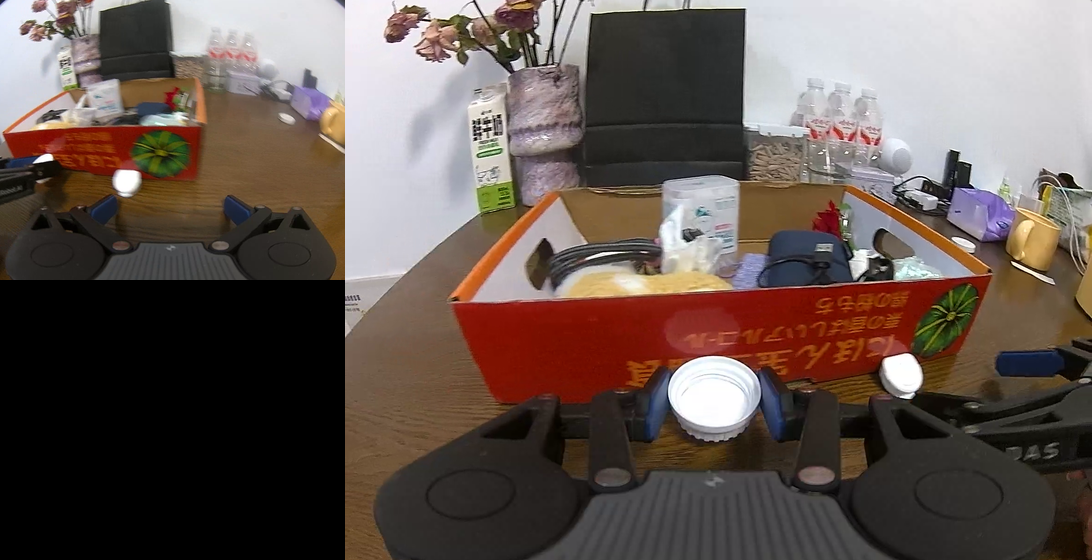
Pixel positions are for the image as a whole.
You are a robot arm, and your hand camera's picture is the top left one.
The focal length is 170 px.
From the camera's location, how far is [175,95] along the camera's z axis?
0.310m

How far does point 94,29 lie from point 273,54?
2.455ft

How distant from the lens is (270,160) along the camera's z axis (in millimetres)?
216

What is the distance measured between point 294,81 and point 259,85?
24.4 cm

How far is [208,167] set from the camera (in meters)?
0.209

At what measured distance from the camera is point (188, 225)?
140 millimetres

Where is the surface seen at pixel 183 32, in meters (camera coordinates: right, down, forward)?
(0.041, -0.414, 0.554)

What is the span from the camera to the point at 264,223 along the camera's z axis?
0.224 ft

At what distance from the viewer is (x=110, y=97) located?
30.6 cm

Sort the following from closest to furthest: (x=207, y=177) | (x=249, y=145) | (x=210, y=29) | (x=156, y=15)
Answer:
1. (x=207, y=177)
2. (x=249, y=145)
3. (x=156, y=15)
4. (x=210, y=29)

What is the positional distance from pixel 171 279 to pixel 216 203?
0.136 metres

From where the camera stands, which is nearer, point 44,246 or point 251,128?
point 44,246

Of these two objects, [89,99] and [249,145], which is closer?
[249,145]

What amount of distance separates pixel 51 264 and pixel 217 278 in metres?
0.053

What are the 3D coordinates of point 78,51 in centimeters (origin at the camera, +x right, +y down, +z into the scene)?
(-35.2, -34.9, 50.6)

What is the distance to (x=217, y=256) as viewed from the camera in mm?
45

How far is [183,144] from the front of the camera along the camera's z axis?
0.520 feet
